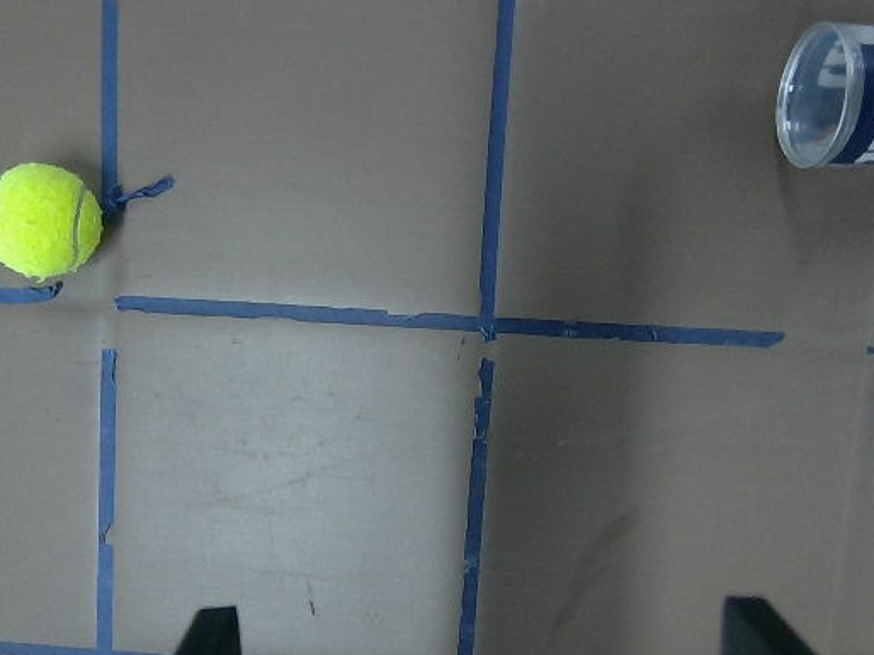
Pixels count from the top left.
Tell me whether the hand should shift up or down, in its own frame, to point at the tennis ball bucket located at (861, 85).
up
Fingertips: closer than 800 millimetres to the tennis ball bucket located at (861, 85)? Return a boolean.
true
